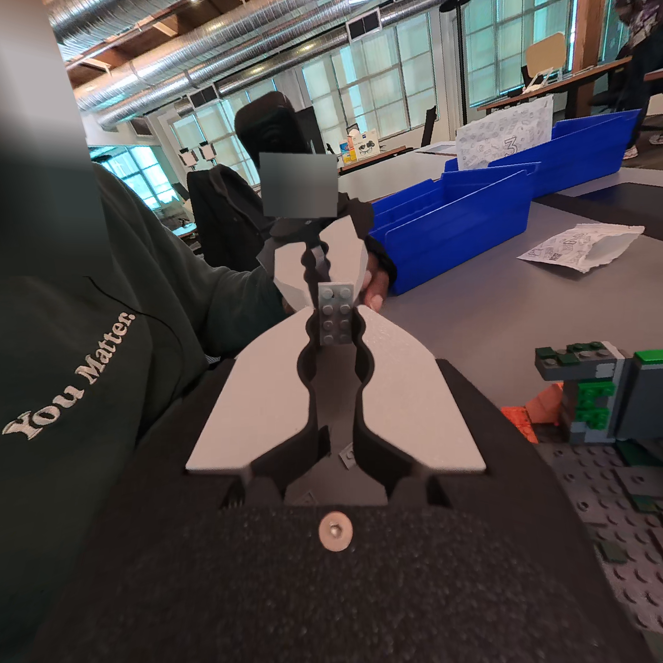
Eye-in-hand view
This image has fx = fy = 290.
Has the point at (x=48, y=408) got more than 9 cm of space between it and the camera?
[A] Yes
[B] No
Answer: A
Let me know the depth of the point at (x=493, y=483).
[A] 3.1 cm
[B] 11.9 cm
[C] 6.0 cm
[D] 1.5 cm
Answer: C
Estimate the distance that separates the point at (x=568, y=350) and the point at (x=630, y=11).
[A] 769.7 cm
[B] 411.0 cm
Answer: B
